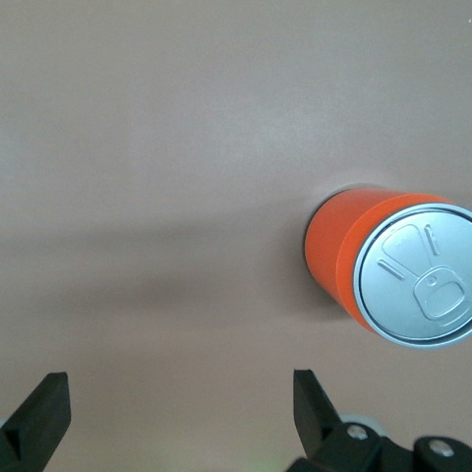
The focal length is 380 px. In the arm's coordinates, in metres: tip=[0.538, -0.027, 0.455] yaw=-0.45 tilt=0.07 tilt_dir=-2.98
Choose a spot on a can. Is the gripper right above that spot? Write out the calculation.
Can: pixel (411, 263)
Where the gripper would land: (213, 230)
Offset right in the picture ≈ 0.222 m
Offset up in the picture ≈ -0.009 m
Picture right, in the arm's axes = (cos(yaw), sin(yaw)) = (cos(-0.45), sin(-0.45)) = (0.900, -0.435)
Picture up, in the arm's axes = (-sin(yaw), cos(yaw)) = (0.435, 0.900)
Move = offset right × picture right + offset up × picture up = 0.222 × (0.900, -0.435) + (-0.009) × (0.435, 0.900) = (0.196, -0.105) m
Target = tip + move = (0.538, -0.027) + (0.196, -0.105) = (0.734, -0.132) m
Distance to move = √(0.196² + (-0.105)²) = 0.222 m
Lined up (within 0.02 m)? 0.222 ≥ 0.02, so no
